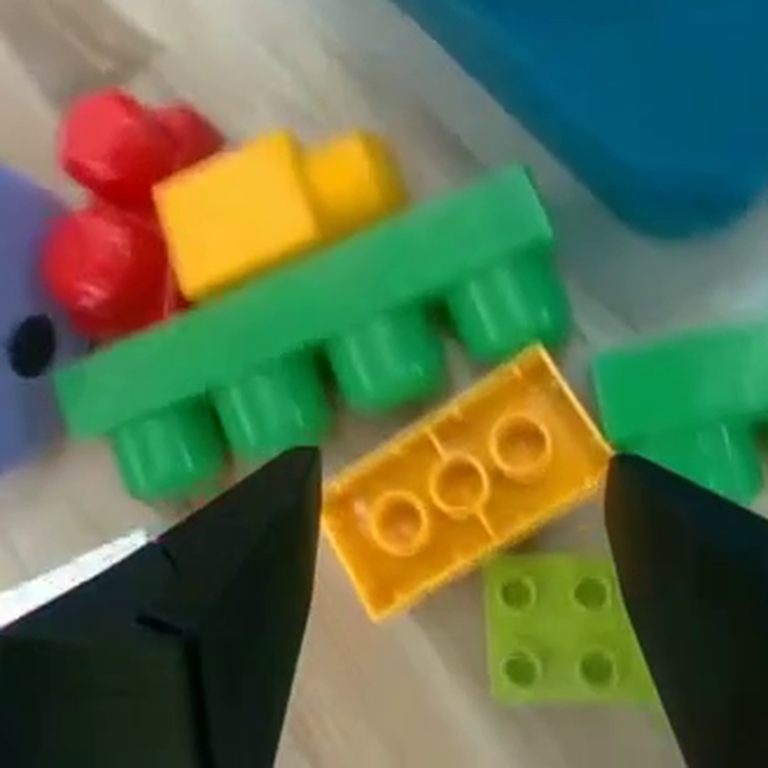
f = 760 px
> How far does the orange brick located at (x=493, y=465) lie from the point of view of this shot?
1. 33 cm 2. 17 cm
2.
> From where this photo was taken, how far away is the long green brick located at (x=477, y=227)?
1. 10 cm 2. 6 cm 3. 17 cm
3.
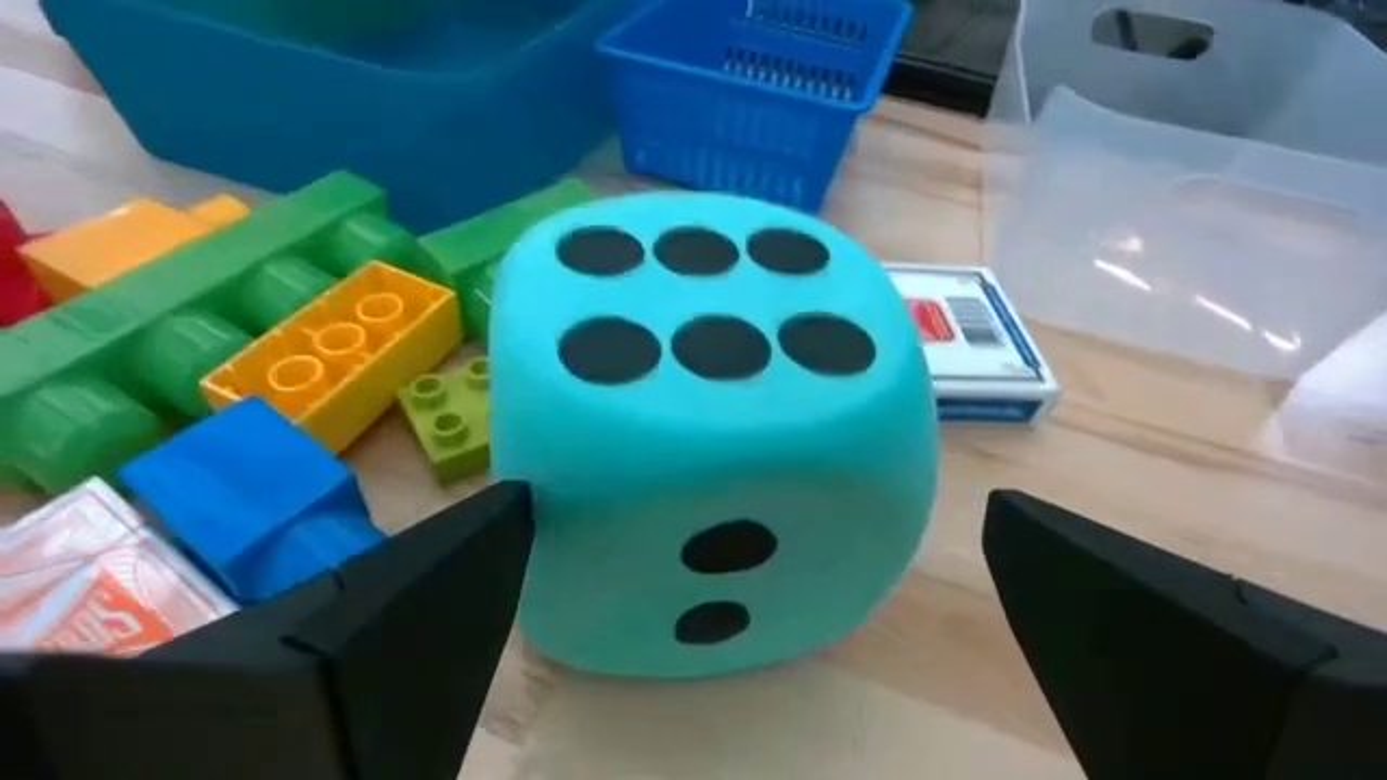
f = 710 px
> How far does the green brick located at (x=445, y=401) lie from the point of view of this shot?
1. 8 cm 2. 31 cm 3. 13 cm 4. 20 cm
4.
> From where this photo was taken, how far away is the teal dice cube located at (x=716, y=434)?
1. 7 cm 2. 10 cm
2.
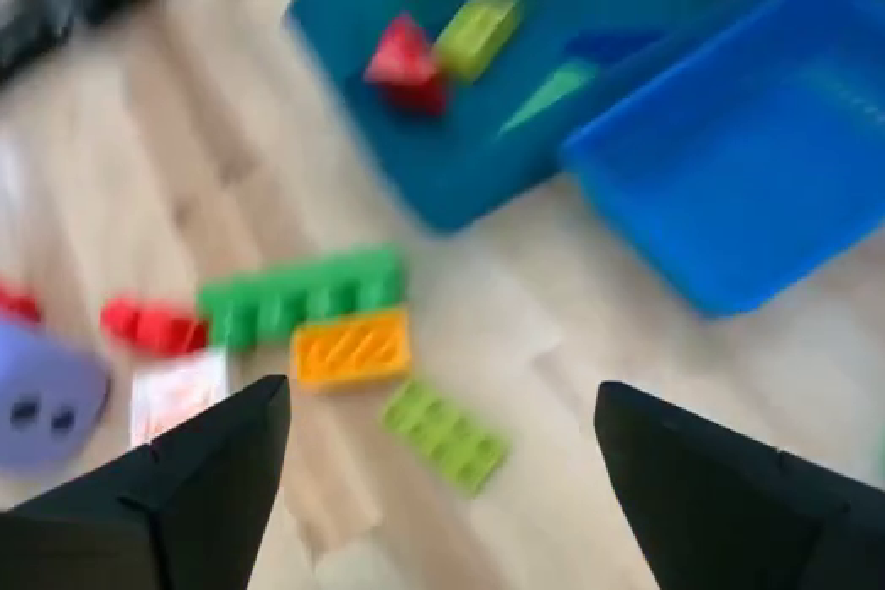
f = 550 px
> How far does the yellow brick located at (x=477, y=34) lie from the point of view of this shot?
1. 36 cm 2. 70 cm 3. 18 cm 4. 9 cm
1.
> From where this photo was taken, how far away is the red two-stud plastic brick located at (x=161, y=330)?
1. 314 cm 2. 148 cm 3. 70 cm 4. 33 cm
4.
